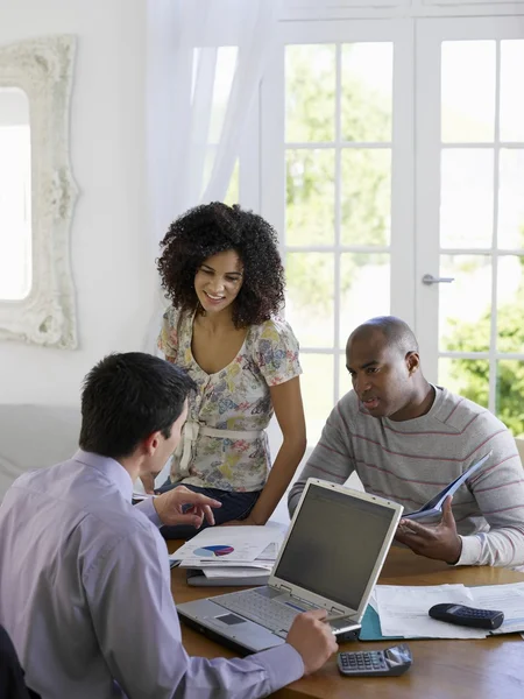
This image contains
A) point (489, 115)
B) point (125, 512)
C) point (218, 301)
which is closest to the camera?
point (125, 512)

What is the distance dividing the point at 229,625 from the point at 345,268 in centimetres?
248

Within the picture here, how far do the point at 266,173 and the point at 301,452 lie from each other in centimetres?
168

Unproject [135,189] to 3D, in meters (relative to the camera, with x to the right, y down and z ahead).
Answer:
(-0.53, -0.67, 4.03)

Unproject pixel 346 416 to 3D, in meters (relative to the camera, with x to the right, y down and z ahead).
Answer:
(0.21, 0.16, 2.38)

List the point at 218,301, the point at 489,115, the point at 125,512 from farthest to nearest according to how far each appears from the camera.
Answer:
the point at 489,115 > the point at 218,301 > the point at 125,512

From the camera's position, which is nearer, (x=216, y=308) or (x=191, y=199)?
(x=216, y=308)

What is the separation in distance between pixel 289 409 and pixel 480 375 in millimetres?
1551

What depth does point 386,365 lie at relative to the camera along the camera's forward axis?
225cm

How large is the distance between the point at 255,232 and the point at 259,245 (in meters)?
0.04

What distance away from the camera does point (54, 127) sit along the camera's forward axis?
4062 mm

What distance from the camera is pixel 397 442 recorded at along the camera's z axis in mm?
2277

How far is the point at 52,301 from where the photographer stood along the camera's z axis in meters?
4.12

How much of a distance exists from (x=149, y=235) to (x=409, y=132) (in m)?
1.11

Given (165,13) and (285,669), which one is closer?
(285,669)

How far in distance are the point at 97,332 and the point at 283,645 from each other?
9.12ft

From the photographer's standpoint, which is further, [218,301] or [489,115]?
[489,115]

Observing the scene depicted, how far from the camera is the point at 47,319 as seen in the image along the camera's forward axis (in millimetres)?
4141

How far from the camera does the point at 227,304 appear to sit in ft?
8.64

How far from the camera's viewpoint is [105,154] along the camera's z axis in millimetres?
4055

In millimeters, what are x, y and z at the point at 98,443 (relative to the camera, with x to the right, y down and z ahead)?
(-255, 146, 1512)

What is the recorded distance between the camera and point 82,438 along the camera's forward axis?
1.54m

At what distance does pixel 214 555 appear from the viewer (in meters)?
1.88
